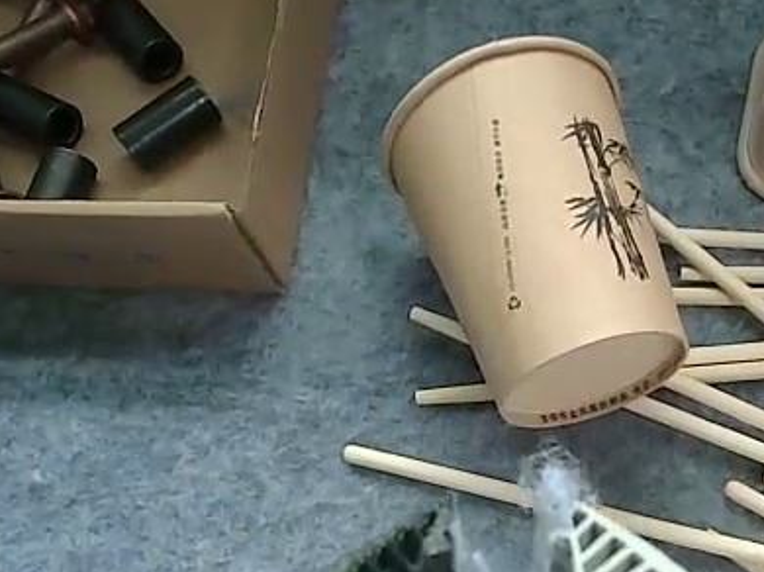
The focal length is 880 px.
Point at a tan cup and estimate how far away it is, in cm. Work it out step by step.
Location: (510, 161)
Endpoints: (476, 50), (597, 414)
Apparent size = sqrt((597 - 476)^2 + (414 - 50)^2) = 384 px
Real size ≈ 10.7 cm
Distance = focal length * real size / apparent size = 880 * 10.7 / 384 = 24.5 cm
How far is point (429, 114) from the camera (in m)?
0.240
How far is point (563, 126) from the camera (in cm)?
23.2
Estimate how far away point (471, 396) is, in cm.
27.7
